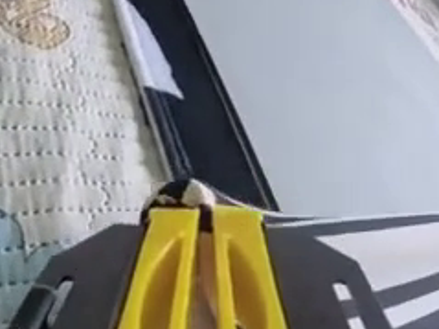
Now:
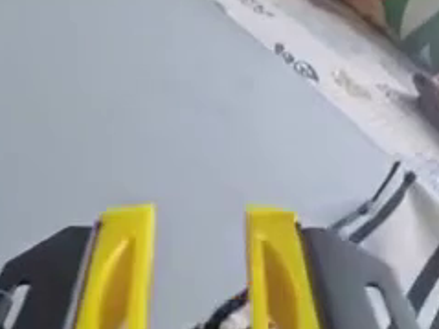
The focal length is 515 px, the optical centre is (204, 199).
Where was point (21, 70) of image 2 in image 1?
[293, 22]
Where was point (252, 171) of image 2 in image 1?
out of view
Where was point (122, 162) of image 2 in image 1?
[360, 113]
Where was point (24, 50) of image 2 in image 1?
[293, 9]
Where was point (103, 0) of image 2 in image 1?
out of view
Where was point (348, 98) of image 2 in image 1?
out of view
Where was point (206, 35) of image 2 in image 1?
[411, 55]
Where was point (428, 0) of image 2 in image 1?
out of view
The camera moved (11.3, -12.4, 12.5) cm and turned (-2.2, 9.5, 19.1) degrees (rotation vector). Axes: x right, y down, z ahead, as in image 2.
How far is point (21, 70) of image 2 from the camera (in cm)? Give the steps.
Same point in image 1: (293, 22)
Lens distortion: too large to triangulate
Depth ≈ 49.6 cm
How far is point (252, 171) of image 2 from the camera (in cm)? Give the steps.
Same point in image 1: out of view, so can't triangulate
Depth ≈ 53.8 cm
